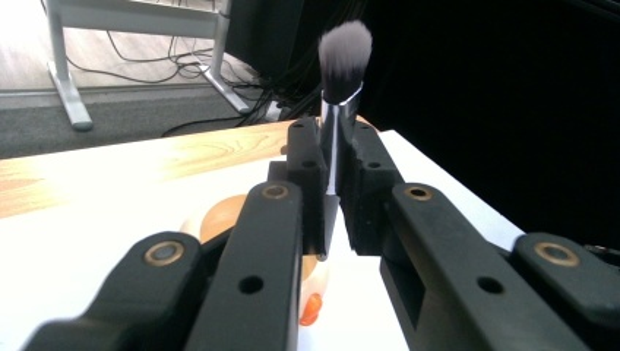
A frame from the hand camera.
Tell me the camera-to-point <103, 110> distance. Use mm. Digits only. 1394
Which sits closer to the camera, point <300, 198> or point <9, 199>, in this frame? point <300, 198>
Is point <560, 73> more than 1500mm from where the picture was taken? no
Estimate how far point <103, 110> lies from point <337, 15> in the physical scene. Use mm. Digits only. 1160
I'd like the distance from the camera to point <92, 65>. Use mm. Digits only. 1619
